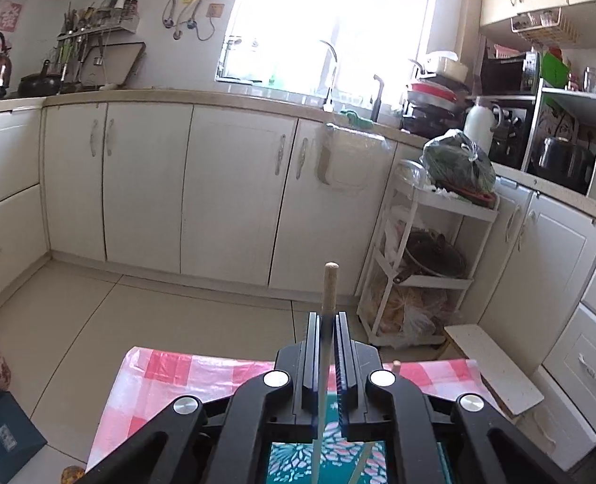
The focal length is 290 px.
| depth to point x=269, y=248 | 43.8 in |
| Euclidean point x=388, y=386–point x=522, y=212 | 39.0 in |
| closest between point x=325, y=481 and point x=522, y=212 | Point x=325, y=481 |
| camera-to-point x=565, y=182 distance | 28.3 in |
